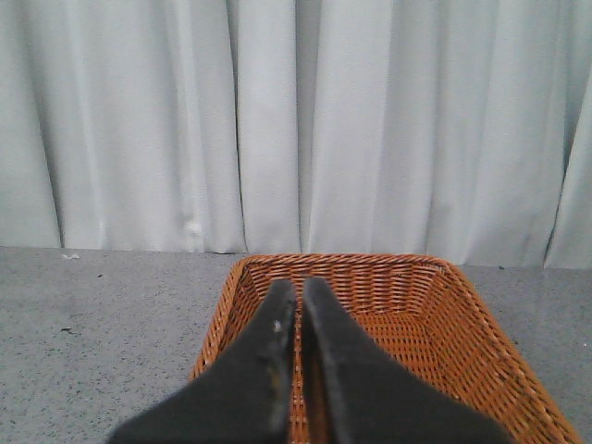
What left-right shift would put the TCP in line with the brown wicker basket at pixel (416,304)? Tell me briefly.
Answer:
Best guess: 13.7 centimetres right.
If the end effector travels 80 centimetres straight along where it's pointed, does it stop short of the brown wicker basket at pixel (416,304)?
Answer:
No.
